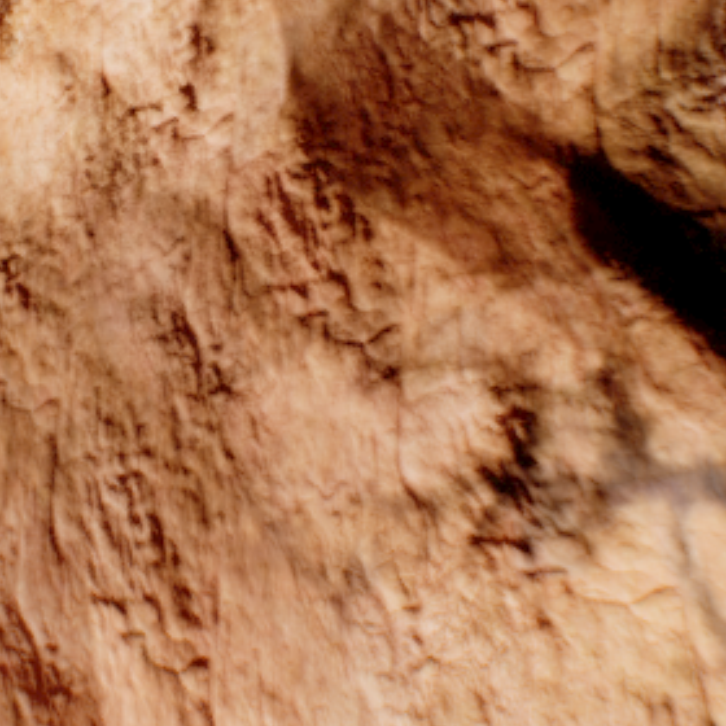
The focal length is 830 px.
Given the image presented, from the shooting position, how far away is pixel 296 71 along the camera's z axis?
2497 mm

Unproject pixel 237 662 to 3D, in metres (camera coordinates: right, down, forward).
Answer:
(-0.36, 0.80, 2.43)

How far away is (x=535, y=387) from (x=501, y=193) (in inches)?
22.0

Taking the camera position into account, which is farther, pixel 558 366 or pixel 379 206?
pixel 379 206

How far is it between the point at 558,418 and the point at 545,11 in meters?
1.16

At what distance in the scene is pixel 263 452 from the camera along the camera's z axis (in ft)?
8.00

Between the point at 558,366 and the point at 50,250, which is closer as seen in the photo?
the point at 558,366

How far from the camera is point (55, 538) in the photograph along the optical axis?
259cm

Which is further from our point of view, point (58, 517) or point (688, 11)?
point (58, 517)

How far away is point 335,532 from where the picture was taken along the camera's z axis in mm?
2377

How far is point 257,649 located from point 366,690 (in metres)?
0.30

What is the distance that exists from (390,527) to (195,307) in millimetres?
828

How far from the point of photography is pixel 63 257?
8.69 ft

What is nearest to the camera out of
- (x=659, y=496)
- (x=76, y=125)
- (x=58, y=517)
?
(x=659, y=496)

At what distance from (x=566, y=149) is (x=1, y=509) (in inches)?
81.2

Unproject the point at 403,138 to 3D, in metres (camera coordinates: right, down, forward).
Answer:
(0.12, -0.68, 2.50)

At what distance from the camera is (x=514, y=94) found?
8.28ft

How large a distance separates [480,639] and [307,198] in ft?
4.00

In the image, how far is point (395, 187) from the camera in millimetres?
2438

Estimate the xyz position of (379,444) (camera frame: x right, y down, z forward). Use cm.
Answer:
(3, 20, 236)

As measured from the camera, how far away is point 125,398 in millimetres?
2558

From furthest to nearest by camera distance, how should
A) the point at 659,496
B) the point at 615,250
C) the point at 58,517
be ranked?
1. the point at 58,517
2. the point at 615,250
3. the point at 659,496

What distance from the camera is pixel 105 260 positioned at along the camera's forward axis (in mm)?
2602
